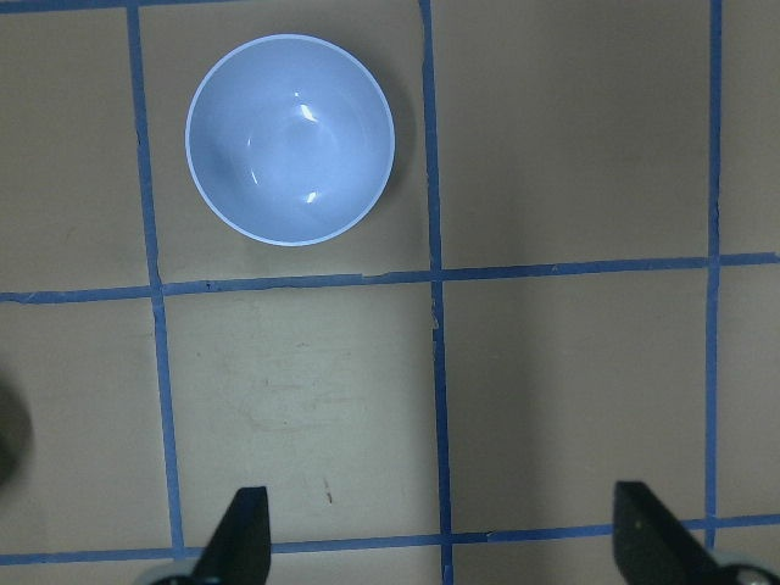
Would you say the end effector should go up or down, in its camera view, to point directly at the blue bowl at pixel 290,139?
Answer:
up
Forward gap along the tool axis between gripper tips and the blue bowl at pixel 290,139?
Answer:
~32.2 centimetres
Do you need to move left to be aligned with the blue bowl at pixel 290,139?
Answer:
yes
